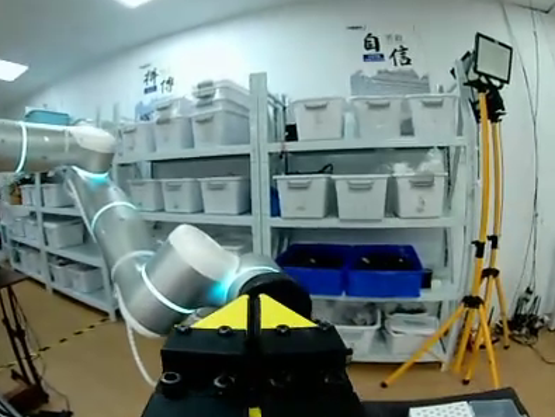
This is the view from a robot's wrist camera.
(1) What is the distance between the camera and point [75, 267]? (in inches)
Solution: 95.2 in
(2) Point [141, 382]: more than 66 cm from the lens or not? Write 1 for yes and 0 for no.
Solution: 1
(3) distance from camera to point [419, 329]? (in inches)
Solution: 59.2 in
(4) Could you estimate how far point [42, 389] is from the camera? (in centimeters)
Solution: 100.9 cm
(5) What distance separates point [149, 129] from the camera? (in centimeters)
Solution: 191.8 cm
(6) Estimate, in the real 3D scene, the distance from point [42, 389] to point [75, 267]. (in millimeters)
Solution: 1646 mm
